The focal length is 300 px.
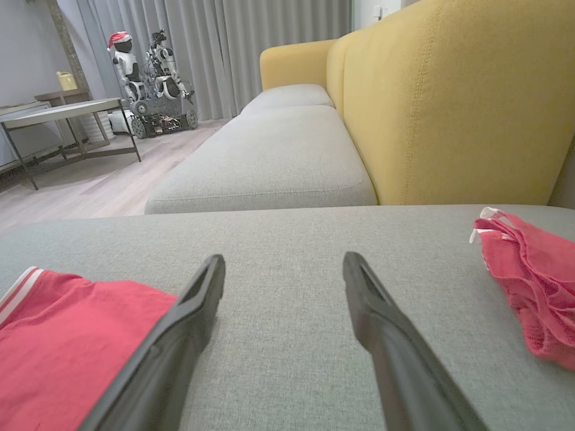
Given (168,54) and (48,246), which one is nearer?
(48,246)

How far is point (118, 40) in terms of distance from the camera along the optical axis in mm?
3210

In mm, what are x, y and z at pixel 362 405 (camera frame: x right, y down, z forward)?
(52, 133, 196)

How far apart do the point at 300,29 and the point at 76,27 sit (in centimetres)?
239.2

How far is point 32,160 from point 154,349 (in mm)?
2983

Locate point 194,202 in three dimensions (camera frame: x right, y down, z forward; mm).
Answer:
(-213, -29, 679)

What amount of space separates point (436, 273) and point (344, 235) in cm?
11.9

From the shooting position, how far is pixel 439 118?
520 millimetres

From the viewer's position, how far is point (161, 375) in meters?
0.061

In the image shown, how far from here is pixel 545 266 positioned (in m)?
0.228

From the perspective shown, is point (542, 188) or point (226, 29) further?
point (226, 29)

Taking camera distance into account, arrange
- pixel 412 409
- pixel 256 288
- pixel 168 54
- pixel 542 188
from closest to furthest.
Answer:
1. pixel 412 409
2. pixel 256 288
3. pixel 542 188
4. pixel 168 54

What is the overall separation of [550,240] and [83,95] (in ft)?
11.812

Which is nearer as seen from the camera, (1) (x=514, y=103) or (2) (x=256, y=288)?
(2) (x=256, y=288)

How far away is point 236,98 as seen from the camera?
3.743 m

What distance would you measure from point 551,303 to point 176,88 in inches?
144.95

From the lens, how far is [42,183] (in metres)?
2.079

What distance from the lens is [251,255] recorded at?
0.358 m

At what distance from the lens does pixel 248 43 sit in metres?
3.484

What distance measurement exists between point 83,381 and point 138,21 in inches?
165.40

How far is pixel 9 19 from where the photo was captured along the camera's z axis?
2.424 metres

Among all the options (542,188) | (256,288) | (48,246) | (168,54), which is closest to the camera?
(256,288)

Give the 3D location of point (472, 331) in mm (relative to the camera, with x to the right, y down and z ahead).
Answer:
(154, 96, 239)
